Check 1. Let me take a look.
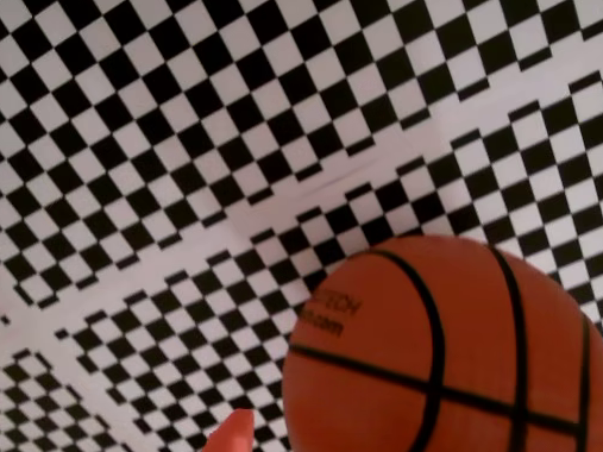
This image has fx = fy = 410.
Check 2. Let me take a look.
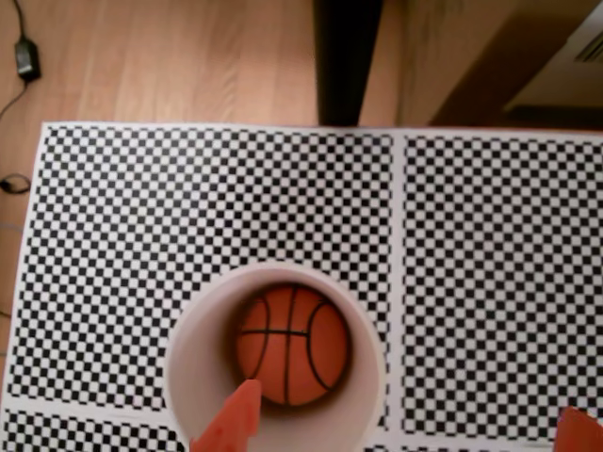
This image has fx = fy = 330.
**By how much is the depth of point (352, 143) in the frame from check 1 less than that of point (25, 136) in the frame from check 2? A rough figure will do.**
626 millimetres.

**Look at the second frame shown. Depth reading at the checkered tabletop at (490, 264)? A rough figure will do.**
223 millimetres.

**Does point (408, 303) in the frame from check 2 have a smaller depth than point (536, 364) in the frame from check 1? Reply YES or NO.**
NO.

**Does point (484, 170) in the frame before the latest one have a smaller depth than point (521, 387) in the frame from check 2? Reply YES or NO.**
YES.

